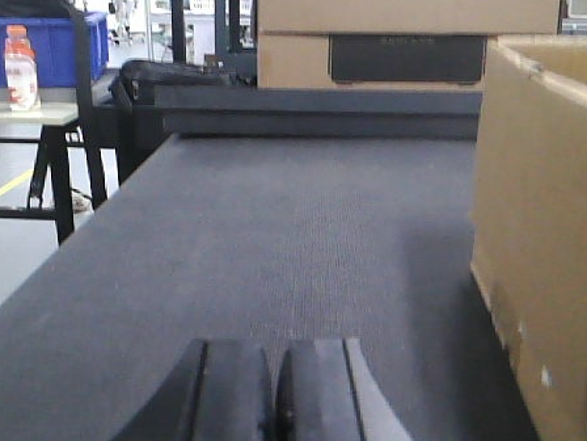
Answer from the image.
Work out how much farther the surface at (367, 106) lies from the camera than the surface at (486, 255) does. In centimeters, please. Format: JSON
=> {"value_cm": 48.5}
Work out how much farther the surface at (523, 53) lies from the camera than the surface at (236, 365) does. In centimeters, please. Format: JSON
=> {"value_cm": 40.8}
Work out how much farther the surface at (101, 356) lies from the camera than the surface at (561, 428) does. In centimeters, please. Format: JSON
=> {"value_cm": 10.5}
